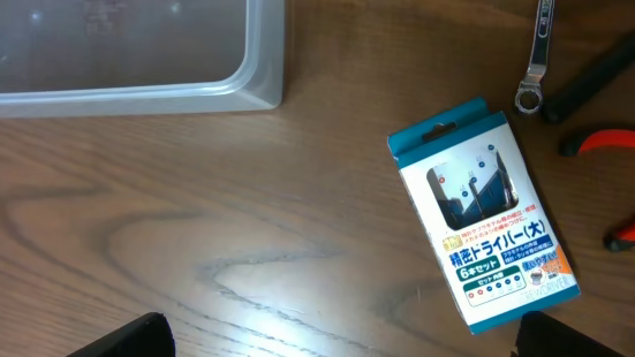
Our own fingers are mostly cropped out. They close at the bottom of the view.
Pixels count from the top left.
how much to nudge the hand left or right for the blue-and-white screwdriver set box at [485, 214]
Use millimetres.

97 millimetres right.

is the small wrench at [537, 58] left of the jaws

No.

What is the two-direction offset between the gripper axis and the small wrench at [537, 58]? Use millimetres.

135 millimetres right; 58 millimetres up.

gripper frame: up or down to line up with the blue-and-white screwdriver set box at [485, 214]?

Down.

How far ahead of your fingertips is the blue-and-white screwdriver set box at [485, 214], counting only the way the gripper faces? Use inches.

5.9 inches.

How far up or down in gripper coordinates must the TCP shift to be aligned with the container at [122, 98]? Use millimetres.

39 millimetres up.

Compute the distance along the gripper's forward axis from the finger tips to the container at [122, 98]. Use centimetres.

14.4 centimetres.

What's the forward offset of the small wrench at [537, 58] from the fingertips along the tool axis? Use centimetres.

20.1 centimetres.

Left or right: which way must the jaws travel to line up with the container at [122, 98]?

Left.

